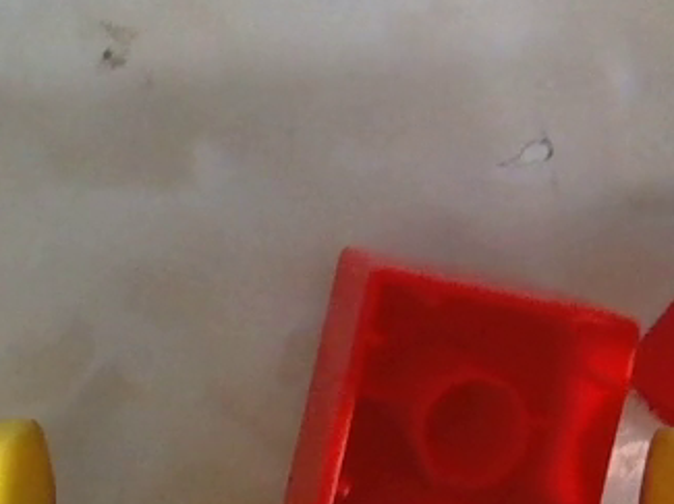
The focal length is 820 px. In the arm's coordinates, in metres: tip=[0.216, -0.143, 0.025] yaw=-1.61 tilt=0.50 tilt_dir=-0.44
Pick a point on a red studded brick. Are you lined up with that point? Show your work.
Red studded brick: at (451, 473)
Where the gripper would land: (347, 466)
Gap right in the image ≈ 0.011 m
Gap up in the image ≈ 0.000 m
Image right, in the arm's axes = (cos(yaw), sin(yaw)) = (cos(-1.61), sin(-1.61)) = (-0.039, -0.999)
Image up, in the arm's axes = (-sin(yaw), cos(yaw)) = (0.999, -0.039)
Move = gap right * image right + gap up * image up = 0.011 * (-0.039, -0.999) + 0.000 * (0.999, -0.039) = (0.000, -0.011) m
Target = tip + move = (0.216, -0.143) + (0.000, -0.011) = (0.216, -0.154) m
Distance to move = sqrt(0.000^2 + (-0.011)^2) = 0.011 m
Lined up (within 0.02 m)? 0.011 < 0.02, so yes
